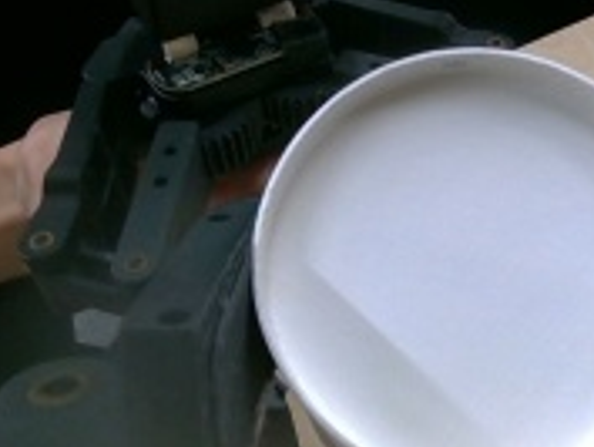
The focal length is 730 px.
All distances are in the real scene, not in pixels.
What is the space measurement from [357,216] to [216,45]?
0.122 metres

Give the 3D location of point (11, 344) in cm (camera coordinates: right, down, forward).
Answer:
(-14.8, 6.3, 41.1)

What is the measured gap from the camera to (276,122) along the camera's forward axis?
0.199 meters

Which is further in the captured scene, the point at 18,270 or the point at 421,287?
the point at 18,270

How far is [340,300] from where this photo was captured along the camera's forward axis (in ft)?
0.276

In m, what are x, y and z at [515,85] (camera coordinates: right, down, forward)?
(0.026, -0.017, 0.085)

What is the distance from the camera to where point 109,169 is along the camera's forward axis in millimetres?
173

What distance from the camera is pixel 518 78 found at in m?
0.084

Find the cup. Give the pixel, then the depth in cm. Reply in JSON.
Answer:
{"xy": [481, 273], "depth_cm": 8.2}

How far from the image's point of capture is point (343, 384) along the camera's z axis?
0.268 feet

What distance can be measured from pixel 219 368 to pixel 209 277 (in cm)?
1.1

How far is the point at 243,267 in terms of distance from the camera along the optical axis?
0.087 m

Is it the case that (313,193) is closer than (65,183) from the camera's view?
Yes

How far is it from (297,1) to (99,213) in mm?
82

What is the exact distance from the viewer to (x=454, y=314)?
0.082 m

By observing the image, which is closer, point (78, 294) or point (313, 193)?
point (313, 193)

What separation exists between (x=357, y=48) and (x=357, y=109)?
12.9cm

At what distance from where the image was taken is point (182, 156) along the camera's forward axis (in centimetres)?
16.8
